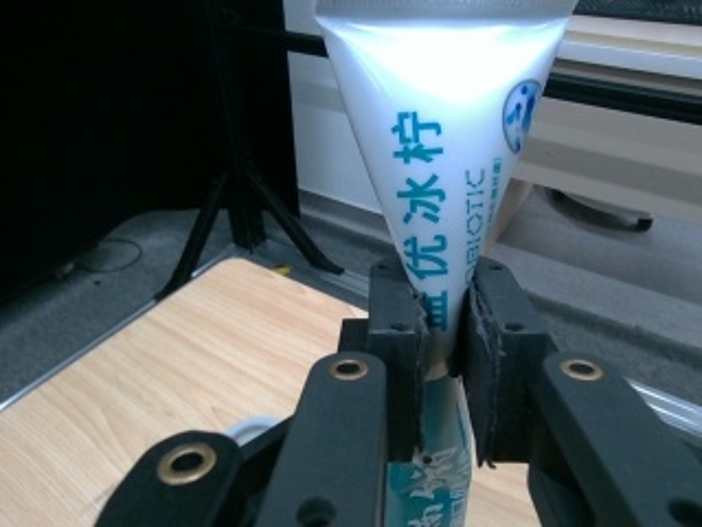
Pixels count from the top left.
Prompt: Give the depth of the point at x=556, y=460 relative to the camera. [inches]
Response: Its depth is about 2.6 in.

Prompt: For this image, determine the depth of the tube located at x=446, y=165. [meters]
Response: 0.074 m from the camera.

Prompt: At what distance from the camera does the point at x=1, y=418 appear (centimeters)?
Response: It's 45.7 cm away.

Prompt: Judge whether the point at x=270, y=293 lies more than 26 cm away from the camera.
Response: Yes

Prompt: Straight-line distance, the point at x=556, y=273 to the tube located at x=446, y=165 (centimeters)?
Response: Looks like 158.0 cm.

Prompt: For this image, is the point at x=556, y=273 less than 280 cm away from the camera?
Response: Yes

